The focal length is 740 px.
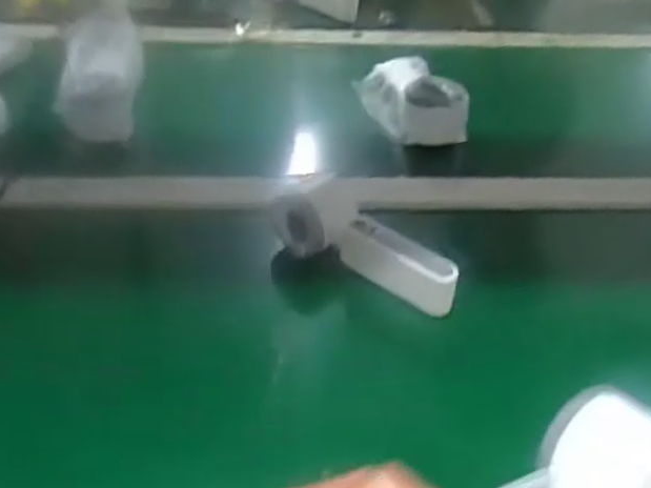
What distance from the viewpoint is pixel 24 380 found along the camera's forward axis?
71.7 centimetres

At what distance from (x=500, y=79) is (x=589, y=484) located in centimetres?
122.9

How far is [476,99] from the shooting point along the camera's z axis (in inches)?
58.54

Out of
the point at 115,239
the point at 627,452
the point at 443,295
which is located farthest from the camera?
the point at 115,239

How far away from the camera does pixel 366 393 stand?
1163mm

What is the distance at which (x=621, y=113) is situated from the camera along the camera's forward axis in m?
1.480

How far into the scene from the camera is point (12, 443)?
685mm

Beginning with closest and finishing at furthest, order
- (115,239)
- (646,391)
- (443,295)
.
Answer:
(443,295) → (115,239) → (646,391)

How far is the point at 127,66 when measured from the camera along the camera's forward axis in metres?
0.783

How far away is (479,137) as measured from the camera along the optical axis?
4.982ft

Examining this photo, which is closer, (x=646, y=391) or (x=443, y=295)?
(x=443, y=295)

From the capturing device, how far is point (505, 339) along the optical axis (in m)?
1.545

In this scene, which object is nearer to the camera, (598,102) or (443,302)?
(443,302)

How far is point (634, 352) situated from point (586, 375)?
108mm

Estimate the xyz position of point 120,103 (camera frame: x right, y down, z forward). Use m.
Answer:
(-0.207, -0.142, 0.761)

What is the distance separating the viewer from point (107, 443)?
77.6 cm

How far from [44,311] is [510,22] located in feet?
3.229

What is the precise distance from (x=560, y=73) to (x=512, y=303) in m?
0.479

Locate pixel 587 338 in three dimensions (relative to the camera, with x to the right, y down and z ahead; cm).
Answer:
(53.2, 19.1, 148.1)

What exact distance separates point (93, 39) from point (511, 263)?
98.6 cm

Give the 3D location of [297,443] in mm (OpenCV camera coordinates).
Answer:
(-44, 312, 1166)

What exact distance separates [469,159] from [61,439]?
1.050m
